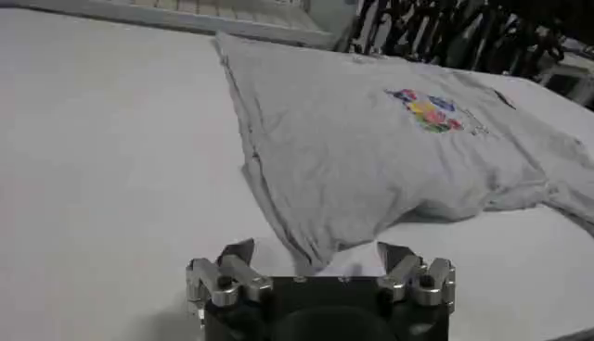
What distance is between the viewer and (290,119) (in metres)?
0.393

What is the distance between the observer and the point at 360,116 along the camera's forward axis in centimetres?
44.2

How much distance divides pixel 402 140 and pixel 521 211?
15.8 cm

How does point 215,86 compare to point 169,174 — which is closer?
point 169,174

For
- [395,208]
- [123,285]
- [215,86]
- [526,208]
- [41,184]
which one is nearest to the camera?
[123,285]

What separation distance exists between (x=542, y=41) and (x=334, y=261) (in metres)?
1.658

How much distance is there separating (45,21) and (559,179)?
2.590ft

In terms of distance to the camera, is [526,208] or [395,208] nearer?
[395,208]

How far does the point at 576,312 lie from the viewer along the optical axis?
0.251 metres

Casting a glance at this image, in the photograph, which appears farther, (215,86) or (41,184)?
(215,86)

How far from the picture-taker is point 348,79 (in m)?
0.552

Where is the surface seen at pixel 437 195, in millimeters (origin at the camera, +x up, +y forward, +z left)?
(-23, 327, -150)

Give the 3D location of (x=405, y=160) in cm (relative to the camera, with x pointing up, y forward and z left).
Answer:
(1.7, 37.1, -13.0)

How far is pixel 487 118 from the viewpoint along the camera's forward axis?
1.798 ft

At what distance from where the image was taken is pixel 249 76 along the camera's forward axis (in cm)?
47.2

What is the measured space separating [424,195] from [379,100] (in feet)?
0.771

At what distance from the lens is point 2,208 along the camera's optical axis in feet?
0.705

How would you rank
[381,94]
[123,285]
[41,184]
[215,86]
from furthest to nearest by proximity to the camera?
[381,94] > [215,86] > [41,184] > [123,285]

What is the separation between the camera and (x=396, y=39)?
3.671 ft

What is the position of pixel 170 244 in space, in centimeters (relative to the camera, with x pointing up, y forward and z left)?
(-5.1, 22.1, 9.2)

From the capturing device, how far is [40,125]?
28.8cm

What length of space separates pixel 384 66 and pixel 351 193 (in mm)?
456

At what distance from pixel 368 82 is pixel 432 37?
109.0cm
